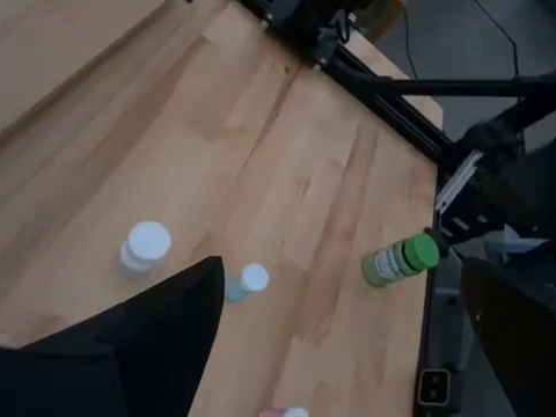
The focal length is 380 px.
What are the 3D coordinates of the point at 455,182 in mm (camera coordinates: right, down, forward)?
(326, -48, 659)

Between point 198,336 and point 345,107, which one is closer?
point 198,336

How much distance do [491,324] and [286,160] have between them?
448 mm

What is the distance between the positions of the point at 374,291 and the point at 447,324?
1535 mm

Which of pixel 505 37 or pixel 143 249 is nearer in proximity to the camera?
pixel 143 249

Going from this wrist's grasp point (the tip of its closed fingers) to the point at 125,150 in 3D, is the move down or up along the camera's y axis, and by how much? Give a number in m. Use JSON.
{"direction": "up", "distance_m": 0.082}

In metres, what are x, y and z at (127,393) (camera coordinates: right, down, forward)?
(-0.024, 0.030, 0.063)

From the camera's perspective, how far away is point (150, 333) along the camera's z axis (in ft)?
0.225

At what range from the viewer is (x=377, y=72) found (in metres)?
0.730

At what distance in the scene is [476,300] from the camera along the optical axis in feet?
0.308

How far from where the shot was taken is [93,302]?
34.1 cm

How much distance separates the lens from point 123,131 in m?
0.419

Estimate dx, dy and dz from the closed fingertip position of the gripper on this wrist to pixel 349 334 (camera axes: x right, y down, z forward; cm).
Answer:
(6.8, 13.6, 35.1)

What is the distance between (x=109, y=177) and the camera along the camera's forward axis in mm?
392

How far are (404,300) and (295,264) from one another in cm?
18.7

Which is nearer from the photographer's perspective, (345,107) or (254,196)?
(254,196)

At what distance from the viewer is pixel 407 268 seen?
0.455 meters

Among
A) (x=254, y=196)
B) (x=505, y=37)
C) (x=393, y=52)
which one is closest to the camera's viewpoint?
(x=254, y=196)

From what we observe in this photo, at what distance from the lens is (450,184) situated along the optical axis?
666 mm

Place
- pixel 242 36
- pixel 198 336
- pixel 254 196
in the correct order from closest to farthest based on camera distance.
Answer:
pixel 198 336 → pixel 254 196 → pixel 242 36

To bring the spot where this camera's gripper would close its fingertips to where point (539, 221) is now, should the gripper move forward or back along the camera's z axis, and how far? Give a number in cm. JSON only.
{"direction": "forward", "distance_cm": 16.0}

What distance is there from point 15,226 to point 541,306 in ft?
1.253

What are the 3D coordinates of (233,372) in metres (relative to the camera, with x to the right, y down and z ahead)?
(-0.043, 0.162, 0.374)

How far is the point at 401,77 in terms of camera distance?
0.778 meters

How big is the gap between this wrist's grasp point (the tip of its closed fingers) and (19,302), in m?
0.312

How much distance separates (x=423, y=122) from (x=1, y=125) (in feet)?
2.123

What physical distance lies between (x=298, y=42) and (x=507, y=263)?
1.231 m
